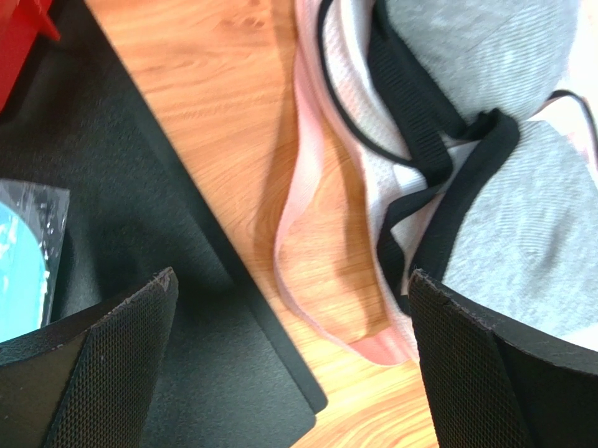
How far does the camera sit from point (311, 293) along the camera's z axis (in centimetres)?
22.3

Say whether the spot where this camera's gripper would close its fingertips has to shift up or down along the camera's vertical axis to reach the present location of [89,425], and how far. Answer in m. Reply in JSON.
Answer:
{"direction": "down", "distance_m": 0.023}

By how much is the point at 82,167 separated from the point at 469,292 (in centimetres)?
19.7

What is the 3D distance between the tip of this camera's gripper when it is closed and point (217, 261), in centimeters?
6.6

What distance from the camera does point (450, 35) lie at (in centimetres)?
20.2

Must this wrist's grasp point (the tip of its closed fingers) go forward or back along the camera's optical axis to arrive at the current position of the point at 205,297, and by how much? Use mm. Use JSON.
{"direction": "forward", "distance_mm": 53}

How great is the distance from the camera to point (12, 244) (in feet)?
0.478

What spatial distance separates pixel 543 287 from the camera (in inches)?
8.85

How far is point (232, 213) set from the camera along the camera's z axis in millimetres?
207

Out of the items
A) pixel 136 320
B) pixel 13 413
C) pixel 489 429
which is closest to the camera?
pixel 13 413

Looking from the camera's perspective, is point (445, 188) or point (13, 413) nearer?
point (13, 413)

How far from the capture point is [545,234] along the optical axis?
219 mm

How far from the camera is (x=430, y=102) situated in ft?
0.664

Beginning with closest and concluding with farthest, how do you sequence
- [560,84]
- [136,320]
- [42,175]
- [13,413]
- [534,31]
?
[13,413]
[136,320]
[42,175]
[534,31]
[560,84]

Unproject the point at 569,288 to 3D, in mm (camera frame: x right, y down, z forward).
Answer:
(155, 37, 232)

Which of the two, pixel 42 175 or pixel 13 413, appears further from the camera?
pixel 42 175

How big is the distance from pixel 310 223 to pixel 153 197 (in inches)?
3.22

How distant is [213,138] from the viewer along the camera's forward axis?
203mm

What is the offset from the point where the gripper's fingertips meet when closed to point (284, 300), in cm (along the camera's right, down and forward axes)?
(-0.5, 2.1, 6.9)

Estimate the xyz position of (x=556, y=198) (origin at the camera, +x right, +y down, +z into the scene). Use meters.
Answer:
(0.138, -0.013, 0.216)

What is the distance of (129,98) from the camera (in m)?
0.189

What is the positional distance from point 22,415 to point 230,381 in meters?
0.151

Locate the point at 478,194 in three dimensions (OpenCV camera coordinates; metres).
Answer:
(0.089, -0.015, 0.201)

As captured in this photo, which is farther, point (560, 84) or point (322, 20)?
point (560, 84)

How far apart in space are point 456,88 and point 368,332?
142mm

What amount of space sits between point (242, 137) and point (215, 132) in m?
0.014

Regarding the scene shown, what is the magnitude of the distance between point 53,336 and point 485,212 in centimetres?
19.1
